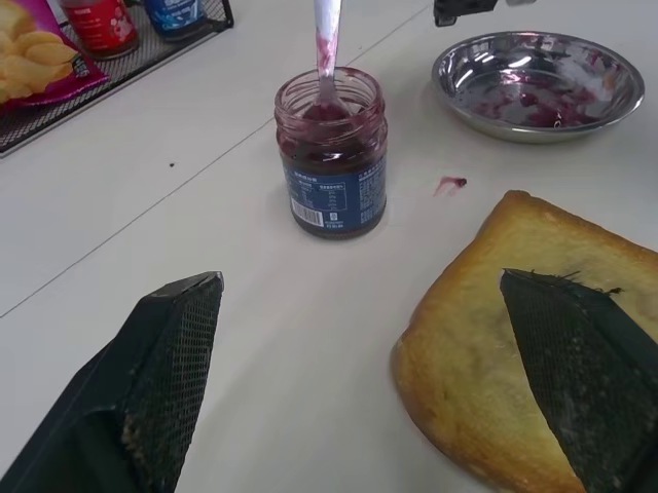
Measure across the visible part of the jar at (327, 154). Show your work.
Actual size ≈ 5.5 cm
Edges: (281, 158), (386, 149)
Size in the image = √((386 - 281)² + (158 - 149)²) = 105 px
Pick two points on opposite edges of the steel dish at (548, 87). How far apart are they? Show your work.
Actual size ≈ 13.8 cm
Edges: (433, 87), (644, 87)
Size in the image = 644 - 433 = 211 px
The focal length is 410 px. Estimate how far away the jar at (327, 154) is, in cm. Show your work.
Distance from the camera = focal length · actual size / size in the image = 410 · 5.5 / 105 = 21.5 cm
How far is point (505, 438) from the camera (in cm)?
14.9
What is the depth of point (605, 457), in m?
0.065
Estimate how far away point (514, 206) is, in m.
0.218
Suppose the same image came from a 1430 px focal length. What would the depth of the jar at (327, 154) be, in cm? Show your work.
Distance from the camera = focal length · actual size / size in the image = 1430 · 5.5 / 105 = 74.9 cm
